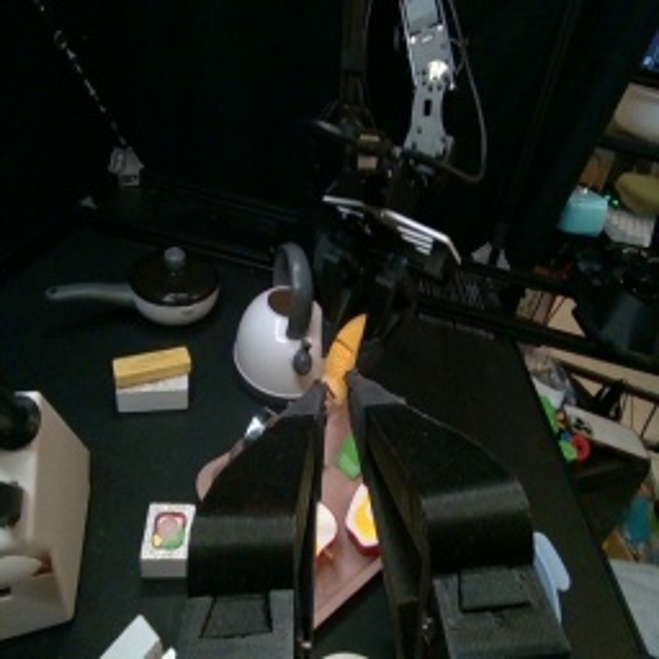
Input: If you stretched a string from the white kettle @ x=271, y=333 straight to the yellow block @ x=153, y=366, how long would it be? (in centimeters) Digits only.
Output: 12.7
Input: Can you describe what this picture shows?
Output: A wrist-camera view of a black gripper over a dark table with a white kettle, a lidded pan, a pinkish tray of toy food, some small blocks and a knife-block-like holder, with another robot arm behind.
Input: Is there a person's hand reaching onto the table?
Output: No, there's no hand visible on the table.
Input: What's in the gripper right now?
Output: An orange, curved toy food piece
